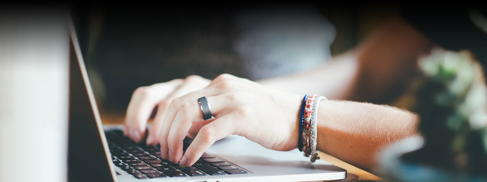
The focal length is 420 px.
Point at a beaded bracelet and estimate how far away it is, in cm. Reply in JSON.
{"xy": [309, 126], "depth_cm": 40.9}
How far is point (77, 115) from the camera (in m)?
0.312
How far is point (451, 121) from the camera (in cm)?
30.8
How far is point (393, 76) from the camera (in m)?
0.592
